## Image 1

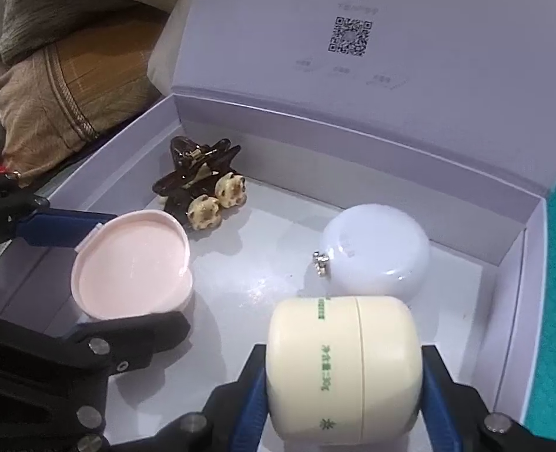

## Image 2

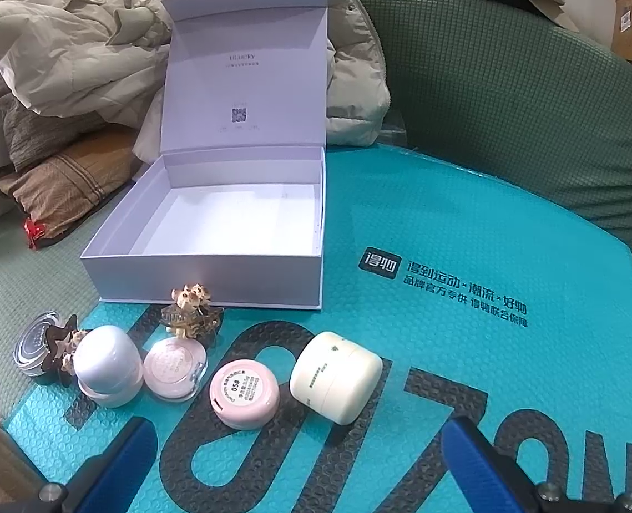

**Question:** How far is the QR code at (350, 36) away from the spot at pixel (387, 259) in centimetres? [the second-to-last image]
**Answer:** 11 cm

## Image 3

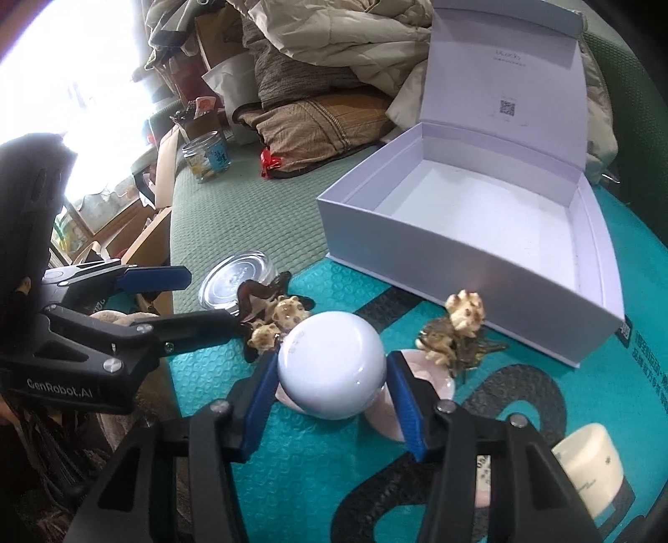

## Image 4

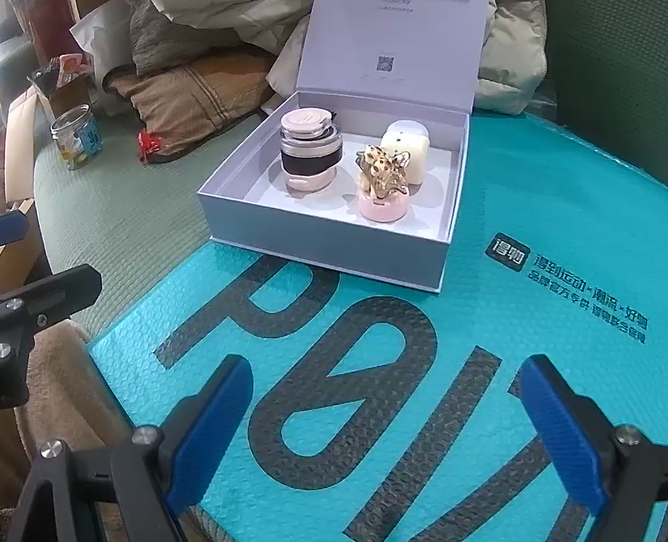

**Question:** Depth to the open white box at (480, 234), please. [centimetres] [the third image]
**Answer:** 20 cm

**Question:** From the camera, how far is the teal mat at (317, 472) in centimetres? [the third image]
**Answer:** 12 cm

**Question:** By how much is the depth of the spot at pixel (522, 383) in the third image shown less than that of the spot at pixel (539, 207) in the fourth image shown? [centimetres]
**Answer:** 23 cm

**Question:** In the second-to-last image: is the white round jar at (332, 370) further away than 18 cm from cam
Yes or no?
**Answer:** No

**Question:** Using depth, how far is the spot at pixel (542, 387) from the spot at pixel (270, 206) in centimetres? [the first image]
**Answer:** 18 cm

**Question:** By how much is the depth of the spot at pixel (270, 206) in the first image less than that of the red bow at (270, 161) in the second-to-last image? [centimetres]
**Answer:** 13 cm

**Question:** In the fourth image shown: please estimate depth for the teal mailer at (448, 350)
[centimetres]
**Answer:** 27 cm

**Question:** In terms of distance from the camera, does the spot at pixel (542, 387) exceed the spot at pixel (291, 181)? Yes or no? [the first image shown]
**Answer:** No

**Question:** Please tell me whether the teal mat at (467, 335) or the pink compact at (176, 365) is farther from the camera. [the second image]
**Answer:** The teal mat

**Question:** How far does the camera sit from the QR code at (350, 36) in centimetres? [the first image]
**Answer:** 15 cm

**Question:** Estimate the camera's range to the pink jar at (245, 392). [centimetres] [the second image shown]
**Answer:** 21 cm

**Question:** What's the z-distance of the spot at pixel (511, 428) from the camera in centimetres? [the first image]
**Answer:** 6 cm

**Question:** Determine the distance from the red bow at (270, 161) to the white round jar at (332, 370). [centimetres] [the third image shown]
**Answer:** 34 cm

